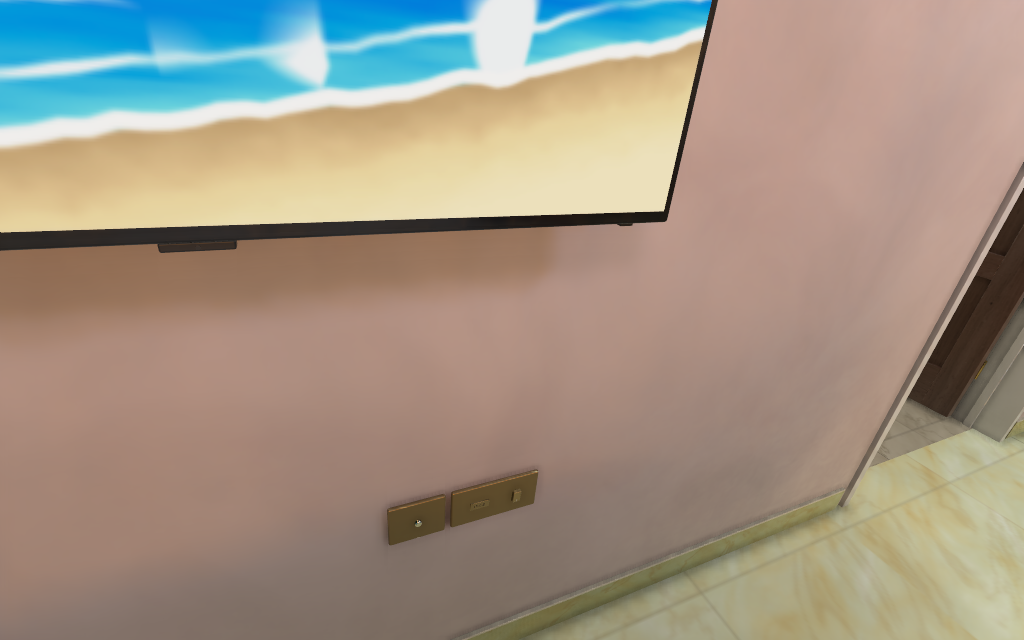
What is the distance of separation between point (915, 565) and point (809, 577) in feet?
1.183

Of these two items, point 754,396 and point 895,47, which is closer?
point 895,47

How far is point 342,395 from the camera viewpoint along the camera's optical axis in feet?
2.202

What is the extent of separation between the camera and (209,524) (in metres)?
0.678

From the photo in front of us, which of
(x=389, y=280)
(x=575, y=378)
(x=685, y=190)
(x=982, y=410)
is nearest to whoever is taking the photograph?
(x=389, y=280)

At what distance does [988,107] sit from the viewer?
974 millimetres

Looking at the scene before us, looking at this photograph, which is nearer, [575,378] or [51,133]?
[51,133]

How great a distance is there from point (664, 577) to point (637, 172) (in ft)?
3.850

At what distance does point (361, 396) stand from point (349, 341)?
9.2cm

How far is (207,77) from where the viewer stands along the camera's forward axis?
380 mm

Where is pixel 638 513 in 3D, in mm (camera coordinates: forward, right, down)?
(1130, 296, 453)

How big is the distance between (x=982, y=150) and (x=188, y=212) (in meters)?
1.450

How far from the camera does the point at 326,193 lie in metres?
0.452

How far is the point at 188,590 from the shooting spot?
71.4 cm

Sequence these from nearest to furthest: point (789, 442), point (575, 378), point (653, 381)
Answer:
point (575, 378) → point (653, 381) → point (789, 442)

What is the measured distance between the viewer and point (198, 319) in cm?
55.2

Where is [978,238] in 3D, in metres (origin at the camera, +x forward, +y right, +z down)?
(1.197, 1.156, -0.202)

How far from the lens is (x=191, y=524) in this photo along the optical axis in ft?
2.186

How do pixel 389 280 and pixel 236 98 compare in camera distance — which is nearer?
pixel 236 98

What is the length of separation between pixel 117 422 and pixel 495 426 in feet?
1.657

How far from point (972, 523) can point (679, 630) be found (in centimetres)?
118.0

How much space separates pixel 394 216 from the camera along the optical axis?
19.20 inches

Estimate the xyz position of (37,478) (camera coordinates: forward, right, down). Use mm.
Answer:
(558, -548, 183)
